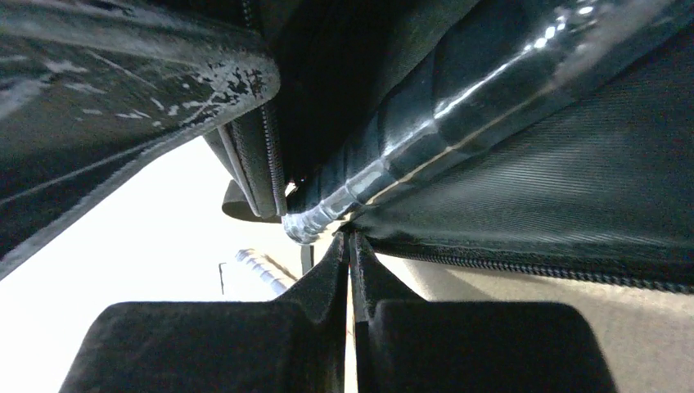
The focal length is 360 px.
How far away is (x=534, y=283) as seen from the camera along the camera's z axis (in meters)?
0.095

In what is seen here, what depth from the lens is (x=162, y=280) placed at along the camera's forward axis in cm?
63.7

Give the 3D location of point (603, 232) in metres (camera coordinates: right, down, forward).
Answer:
(0.053, 0.006, 0.075)

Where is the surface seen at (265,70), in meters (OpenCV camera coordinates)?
(-0.016, -0.024, 0.065)

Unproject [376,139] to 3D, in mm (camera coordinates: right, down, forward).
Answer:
(6, -17, 96)

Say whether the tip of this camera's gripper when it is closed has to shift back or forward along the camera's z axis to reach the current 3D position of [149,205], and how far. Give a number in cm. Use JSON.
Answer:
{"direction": "forward", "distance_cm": 43.8}

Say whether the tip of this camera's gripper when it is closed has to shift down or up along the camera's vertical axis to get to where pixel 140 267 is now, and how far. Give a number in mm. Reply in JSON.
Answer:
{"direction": "down", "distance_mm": 98}

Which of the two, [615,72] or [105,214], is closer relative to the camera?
[615,72]

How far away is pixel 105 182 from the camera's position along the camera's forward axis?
2.53 inches

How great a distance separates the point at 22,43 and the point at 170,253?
66.3 cm

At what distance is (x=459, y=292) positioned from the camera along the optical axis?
0.122 m

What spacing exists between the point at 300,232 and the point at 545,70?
0.121 metres

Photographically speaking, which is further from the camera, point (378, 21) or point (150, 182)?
point (150, 182)

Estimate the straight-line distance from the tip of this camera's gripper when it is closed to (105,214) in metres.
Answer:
0.573

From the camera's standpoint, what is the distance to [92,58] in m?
0.046

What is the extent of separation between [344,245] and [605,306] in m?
0.077

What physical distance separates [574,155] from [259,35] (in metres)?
0.070

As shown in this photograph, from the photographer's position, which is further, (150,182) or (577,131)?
(150,182)

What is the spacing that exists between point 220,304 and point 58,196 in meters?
0.049

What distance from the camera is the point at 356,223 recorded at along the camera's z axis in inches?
6.02

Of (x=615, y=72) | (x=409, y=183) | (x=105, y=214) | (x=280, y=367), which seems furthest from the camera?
(x=105, y=214)

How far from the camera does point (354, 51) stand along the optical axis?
0.126 m

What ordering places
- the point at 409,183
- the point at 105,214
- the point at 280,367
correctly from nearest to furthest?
1. the point at 280,367
2. the point at 409,183
3. the point at 105,214

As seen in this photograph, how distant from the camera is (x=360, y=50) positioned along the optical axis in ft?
0.408

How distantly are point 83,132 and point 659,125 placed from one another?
0.097 metres

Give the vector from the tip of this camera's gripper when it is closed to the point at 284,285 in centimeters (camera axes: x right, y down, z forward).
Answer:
(-5.6, 5.4, 14.8)

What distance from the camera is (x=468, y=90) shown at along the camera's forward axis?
67 mm
